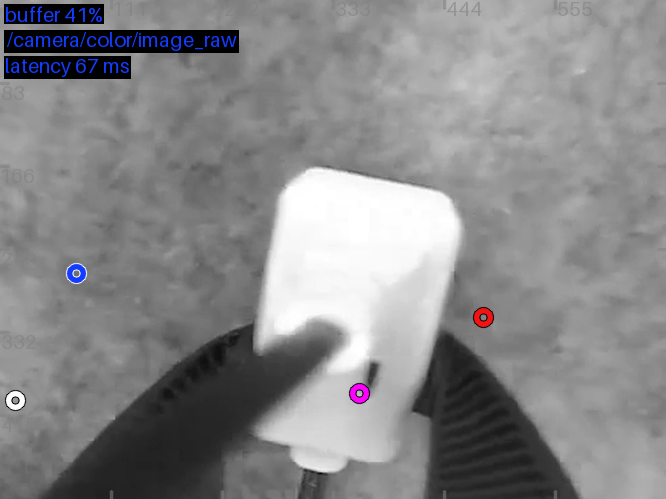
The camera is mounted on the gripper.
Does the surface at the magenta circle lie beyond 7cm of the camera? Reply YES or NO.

YES

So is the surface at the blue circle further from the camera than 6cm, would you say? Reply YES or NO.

YES

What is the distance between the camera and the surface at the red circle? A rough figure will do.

13cm

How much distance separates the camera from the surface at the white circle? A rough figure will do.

14cm

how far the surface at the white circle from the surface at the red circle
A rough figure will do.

11cm

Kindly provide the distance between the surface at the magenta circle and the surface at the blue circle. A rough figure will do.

7cm

